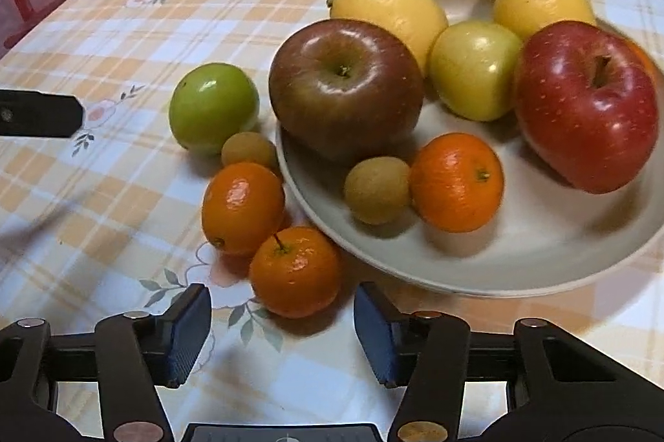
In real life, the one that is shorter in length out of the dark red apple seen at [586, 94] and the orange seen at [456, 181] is the orange.
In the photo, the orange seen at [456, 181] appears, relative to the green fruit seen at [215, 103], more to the right.
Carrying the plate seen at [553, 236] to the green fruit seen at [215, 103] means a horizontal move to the left in the frame.
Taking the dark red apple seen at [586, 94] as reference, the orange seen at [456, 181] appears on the left side in the photo.
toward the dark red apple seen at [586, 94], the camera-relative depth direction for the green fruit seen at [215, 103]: closer
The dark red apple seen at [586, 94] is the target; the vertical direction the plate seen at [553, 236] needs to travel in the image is up.
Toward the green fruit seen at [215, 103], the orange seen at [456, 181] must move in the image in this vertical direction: up.
